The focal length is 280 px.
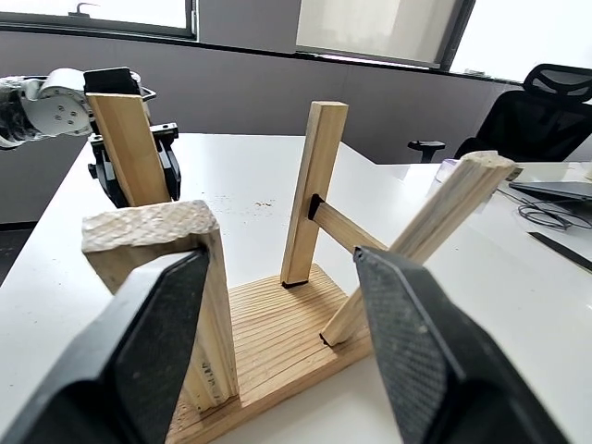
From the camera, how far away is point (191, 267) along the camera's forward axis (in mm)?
87

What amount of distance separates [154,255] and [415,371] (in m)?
0.091

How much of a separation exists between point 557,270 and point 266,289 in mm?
489

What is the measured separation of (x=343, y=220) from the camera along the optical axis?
0.772ft

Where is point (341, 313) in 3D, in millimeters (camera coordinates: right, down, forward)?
(44, 65, 241)

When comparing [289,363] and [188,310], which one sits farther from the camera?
[289,363]

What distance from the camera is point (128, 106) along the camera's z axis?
0.671ft

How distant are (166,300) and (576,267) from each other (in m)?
0.660

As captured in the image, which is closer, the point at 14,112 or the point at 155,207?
the point at 155,207

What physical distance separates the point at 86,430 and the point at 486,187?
0.174m

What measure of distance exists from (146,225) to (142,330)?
0.058 metres

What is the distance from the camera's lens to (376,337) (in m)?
0.085

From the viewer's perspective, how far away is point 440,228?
0.158 m

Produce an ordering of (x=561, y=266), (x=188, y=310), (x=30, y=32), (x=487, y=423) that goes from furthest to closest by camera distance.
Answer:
(x=30, y=32)
(x=561, y=266)
(x=188, y=310)
(x=487, y=423)

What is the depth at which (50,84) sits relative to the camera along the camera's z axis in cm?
29.7

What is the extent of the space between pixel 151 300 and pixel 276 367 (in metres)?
0.198

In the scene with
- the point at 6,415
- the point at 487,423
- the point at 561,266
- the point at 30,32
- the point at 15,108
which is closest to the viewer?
the point at 487,423

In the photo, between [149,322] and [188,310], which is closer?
[149,322]

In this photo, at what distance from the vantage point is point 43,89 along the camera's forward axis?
0.297 meters

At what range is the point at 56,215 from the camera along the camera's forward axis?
0.448m

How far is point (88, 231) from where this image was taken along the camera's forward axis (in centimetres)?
10.3

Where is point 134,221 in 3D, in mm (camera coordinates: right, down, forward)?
(-60, -6, 108)

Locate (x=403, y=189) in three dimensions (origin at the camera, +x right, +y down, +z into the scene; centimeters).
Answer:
(27.2, -11.7, 67.8)
